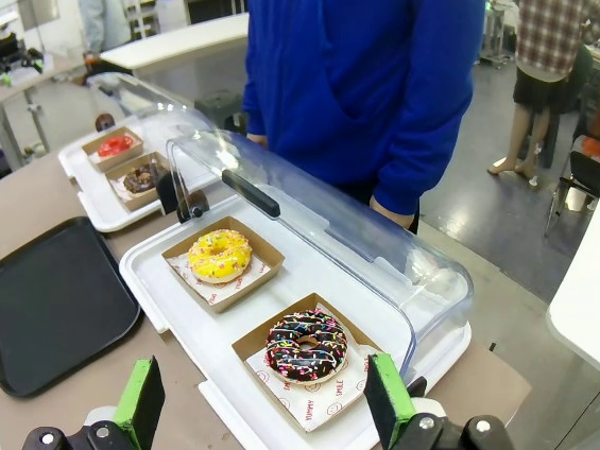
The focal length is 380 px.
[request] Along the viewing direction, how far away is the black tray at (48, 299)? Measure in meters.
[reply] 0.528 meters
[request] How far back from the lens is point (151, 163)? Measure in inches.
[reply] 29.9 inches
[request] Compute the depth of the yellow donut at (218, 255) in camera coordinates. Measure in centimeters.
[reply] 54.7 centimeters
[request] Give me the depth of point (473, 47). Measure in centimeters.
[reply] 42.8 centimeters
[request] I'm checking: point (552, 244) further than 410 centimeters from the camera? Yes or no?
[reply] no
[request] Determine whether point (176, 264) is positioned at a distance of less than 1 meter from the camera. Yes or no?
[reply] yes
